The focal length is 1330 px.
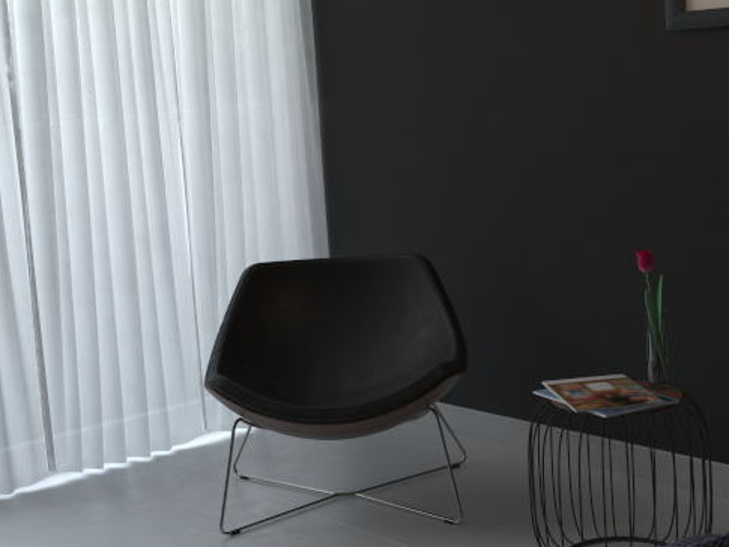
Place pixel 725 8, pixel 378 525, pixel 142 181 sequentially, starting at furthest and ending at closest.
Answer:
pixel 142 181, pixel 378 525, pixel 725 8

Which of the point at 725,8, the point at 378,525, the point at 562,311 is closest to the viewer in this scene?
the point at 725,8

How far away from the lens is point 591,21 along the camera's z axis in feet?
13.0

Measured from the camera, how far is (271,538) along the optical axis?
12.3ft

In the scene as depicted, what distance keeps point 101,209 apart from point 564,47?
1606 mm

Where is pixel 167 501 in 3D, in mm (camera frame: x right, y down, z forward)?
(-613, 708, 4133)

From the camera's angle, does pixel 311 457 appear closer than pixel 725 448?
No

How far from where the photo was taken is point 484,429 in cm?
455

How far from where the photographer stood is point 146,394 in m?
4.56

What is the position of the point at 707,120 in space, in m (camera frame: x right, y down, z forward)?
(0.95, -0.42, 3.69)

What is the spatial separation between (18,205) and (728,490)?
2338 mm

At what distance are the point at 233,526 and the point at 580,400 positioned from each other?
3.83 ft

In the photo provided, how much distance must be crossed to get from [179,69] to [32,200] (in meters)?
0.70

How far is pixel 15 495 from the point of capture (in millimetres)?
4296

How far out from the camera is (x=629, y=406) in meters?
3.20

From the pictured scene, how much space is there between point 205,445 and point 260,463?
344 millimetres

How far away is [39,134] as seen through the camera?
424 centimetres

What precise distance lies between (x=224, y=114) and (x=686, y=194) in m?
1.73

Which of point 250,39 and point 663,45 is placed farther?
point 250,39

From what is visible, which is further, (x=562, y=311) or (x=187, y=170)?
(x=187, y=170)

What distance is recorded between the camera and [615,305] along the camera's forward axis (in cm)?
404

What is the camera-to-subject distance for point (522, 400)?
14.5 feet

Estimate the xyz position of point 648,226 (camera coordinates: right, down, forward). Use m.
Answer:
(0.83, -0.14, 3.90)
